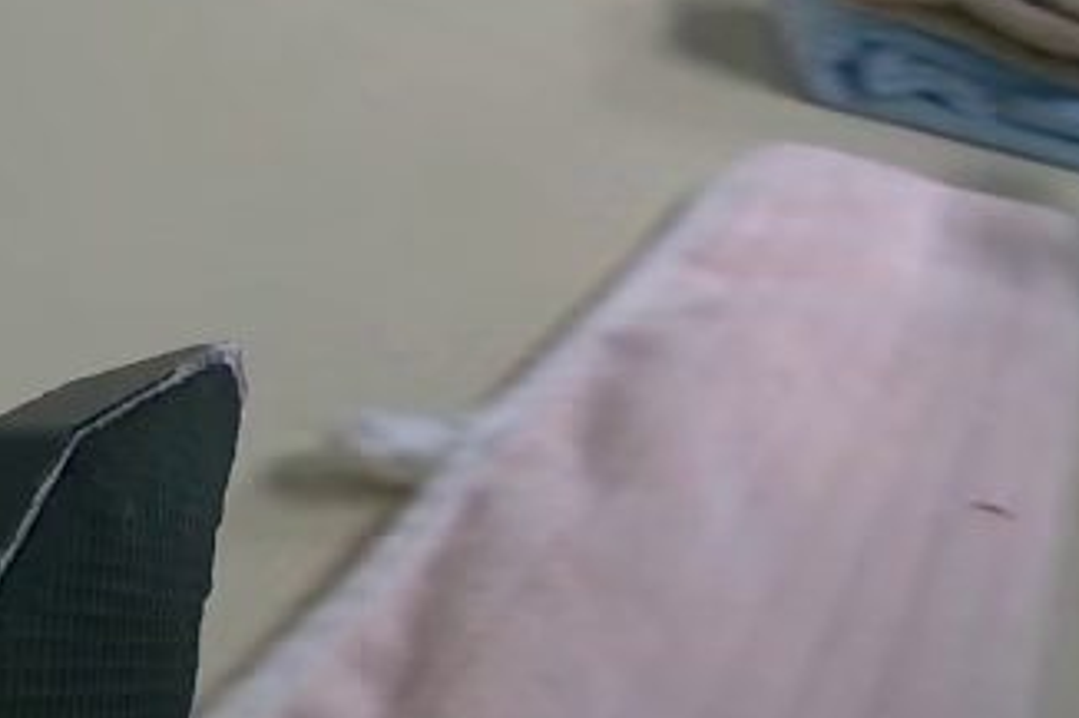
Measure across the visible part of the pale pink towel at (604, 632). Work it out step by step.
Actual size ≈ 12.8 cm
Endpoints: (342, 587), (1027, 705)
Apparent size = sqrt((1027 - 342)^2 + (705 - 587)^2) = 695 px
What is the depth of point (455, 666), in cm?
21.2
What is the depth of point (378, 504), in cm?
24.6
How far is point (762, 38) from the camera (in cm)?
58.2
